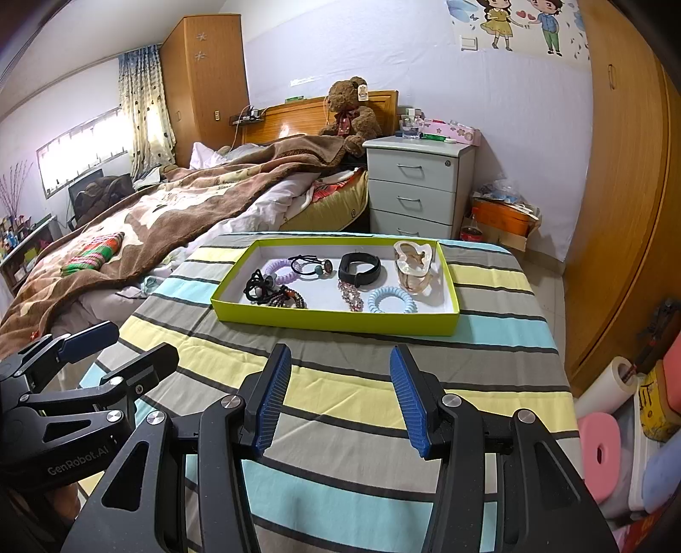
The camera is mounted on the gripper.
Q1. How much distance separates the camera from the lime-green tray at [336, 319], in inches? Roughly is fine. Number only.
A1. 10

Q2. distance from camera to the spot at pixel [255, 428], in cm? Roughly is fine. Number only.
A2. 7

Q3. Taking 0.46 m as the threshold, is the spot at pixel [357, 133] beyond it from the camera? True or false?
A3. true

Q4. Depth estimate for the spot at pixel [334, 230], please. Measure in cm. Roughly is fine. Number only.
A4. 105

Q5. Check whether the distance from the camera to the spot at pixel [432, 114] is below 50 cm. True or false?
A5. false

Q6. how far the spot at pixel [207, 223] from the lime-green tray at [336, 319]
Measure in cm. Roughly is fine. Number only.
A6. 64

